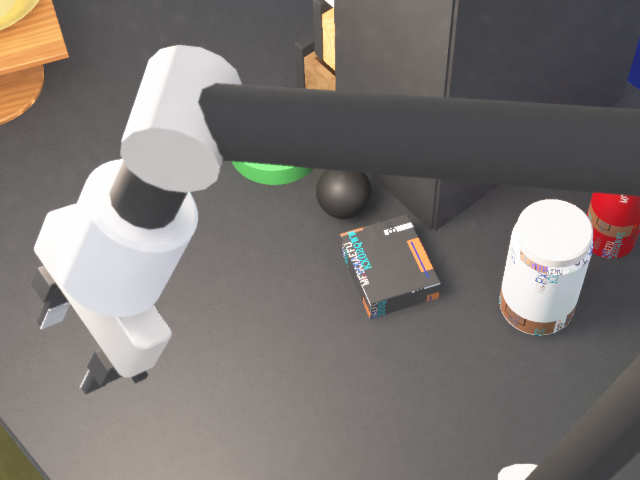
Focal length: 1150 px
> Between pixel (424, 222) and the jar located at (546, 266), what's closest to the camera? Answer in a sentence.
The jar located at (546, 266) is closer.
> What's the camera depth reading for the ball located at (343, 193)? No need to be exact. Tell me briefly.
Roughly 1148mm.
> How far is the ball located at (343, 193) from the box located at (389, 266)? No need to be exact. Tell me briefly.
Approximately 89mm.
> What's the camera's distance to pixel (534, 217)? No need to be exact. Tell me briefly.
Approximately 1025mm.
> Tell me the distance from the viewpoint to pixel (242, 126). No need to be exact. Tell me briefly.
About 575mm from the camera.
> Camera-to-box located at (389, 266) range? No need to be exact. Answer in a sentence.
Its depth is about 1122mm.
